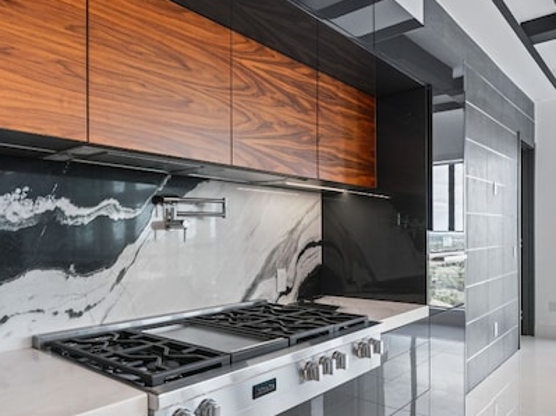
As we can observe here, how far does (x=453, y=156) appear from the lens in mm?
2996

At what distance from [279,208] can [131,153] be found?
124cm

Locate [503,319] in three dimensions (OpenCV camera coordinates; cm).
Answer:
(215, 108, 468)

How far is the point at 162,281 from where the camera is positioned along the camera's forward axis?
6.43 ft

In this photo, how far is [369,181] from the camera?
275 cm

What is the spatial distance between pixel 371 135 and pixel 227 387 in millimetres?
1910

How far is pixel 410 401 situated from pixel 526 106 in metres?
4.54

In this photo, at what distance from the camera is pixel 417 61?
2590mm

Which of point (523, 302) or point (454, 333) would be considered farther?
point (523, 302)

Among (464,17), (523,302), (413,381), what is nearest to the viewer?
(413,381)

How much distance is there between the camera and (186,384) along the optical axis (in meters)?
1.16

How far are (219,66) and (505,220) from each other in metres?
3.92

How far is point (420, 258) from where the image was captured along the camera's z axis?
104 inches

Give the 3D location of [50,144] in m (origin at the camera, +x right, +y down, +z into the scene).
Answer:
(-0.68, -0.19, 1.36)

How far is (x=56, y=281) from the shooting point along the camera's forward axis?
158 cm

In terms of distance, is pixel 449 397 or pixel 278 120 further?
pixel 449 397

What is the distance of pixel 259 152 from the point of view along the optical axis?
6.40 feet

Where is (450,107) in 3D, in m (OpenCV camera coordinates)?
(1.01, -0.59, 2.94)

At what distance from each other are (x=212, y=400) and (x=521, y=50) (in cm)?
434

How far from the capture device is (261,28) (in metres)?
1.90

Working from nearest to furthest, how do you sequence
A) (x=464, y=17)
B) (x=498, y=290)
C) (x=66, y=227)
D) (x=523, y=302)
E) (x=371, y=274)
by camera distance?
(x=66, y=227), (x=371, y=274), (x=464, y=17), (x=498, y=290), (x=523, y=302)

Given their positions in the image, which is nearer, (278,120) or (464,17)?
(278,120)

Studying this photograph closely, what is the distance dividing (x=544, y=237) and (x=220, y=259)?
506cm
